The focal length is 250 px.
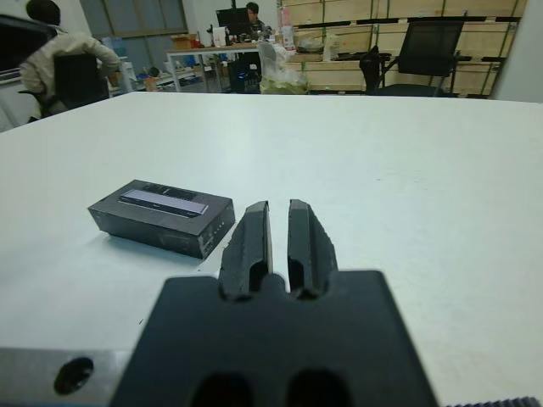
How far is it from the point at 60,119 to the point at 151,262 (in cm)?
67.6

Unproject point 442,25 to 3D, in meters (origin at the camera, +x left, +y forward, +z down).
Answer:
(-1.176, 1.786, -1.399)

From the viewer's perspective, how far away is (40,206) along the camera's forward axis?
28.1 cm

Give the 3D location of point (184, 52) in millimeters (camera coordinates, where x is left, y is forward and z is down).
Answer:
(1171, 3060, -2011)

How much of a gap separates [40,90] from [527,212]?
2.36m

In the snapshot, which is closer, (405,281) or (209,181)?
(405,281)

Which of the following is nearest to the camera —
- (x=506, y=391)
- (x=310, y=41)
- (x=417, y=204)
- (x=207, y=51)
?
(x=506, y=391)

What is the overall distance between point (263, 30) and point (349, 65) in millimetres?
1656

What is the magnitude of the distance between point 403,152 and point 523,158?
0.14m

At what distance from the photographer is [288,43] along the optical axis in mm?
2556

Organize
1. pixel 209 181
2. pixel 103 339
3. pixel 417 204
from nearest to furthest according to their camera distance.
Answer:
pixel 103 339
pixel 417 204
pixel 209 181

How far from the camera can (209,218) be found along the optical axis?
0.20 m

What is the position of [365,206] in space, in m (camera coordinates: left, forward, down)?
(-0.083, 0.246, -0.011)

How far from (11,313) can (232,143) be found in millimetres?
322

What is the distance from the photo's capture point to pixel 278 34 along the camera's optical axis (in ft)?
8.57

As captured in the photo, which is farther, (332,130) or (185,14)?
(185,14)

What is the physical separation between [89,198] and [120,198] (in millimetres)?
90

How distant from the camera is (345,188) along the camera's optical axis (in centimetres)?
27.4

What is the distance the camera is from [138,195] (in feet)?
0.78

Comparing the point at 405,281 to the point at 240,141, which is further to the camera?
the point at 240,141

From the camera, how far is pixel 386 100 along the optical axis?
1.814 feet

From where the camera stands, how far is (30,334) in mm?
154

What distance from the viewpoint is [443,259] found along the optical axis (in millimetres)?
186
